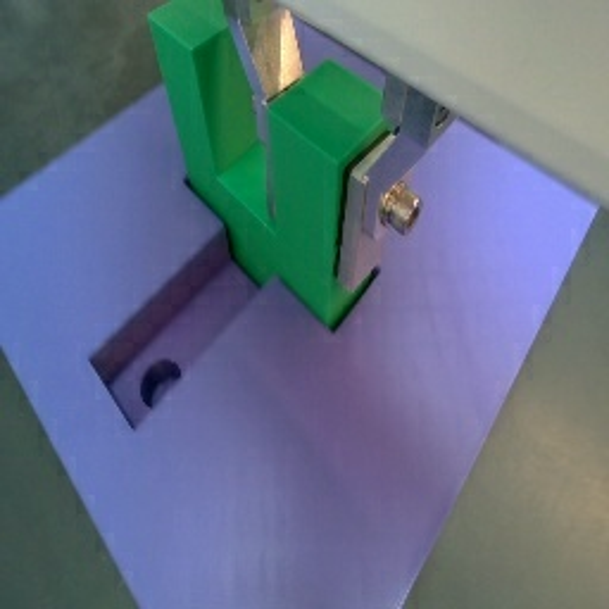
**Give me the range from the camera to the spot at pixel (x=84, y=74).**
Approximately 28.1 cm

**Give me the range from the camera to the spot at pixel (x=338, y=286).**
Approximately 14.4 cm

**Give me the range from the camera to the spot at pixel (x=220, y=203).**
Approximately 17.5 cm

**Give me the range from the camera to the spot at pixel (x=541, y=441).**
Approximately 18.9 cm

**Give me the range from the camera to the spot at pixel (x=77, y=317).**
Approximately 16.2 cm

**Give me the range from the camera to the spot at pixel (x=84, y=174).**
Approximately 19.9 cm

